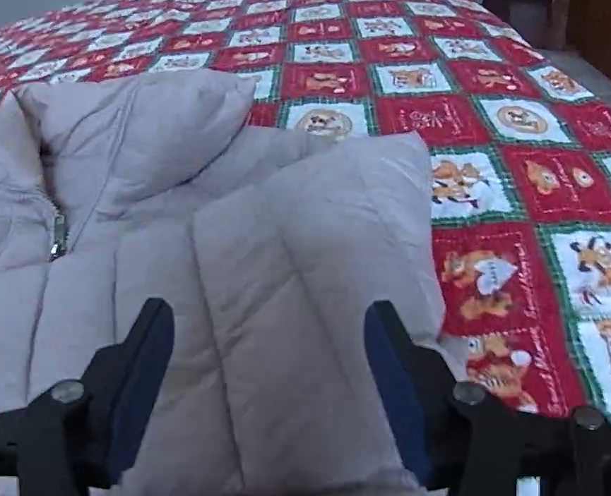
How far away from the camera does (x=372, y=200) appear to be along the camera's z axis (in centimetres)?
21.8

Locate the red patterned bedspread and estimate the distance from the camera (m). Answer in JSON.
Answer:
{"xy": [593, 211], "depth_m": 0.276}

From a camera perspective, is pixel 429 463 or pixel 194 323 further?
pixel 194 323

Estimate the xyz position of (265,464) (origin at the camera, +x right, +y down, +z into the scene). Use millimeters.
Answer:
(-13, 80, 144)

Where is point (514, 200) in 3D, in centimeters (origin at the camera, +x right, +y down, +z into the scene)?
(15.5, -3.1, 29.1)

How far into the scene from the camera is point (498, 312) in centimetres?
22.7

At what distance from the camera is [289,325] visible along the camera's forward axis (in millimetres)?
184

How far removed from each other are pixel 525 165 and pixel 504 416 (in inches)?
11.89

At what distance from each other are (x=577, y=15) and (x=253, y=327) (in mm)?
2868

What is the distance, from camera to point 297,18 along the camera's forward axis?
2.094ft

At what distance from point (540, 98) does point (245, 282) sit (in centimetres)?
38.6

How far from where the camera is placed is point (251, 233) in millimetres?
225

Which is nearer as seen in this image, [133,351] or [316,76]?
[133,351]

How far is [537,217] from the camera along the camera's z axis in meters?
0.28

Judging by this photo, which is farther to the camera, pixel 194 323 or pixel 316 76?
pixel 316 76

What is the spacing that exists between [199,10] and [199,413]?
33.41 inches

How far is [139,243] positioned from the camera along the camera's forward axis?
0.23m

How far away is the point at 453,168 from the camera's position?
1.056 feet
